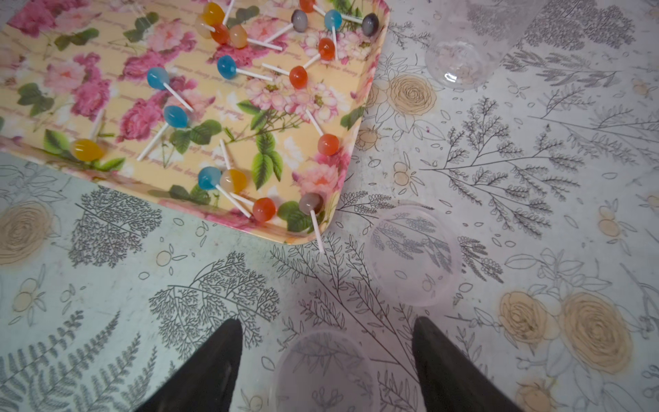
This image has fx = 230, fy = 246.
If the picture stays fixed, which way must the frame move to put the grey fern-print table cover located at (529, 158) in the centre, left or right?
right
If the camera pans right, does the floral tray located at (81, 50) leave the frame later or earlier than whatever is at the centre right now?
earlier
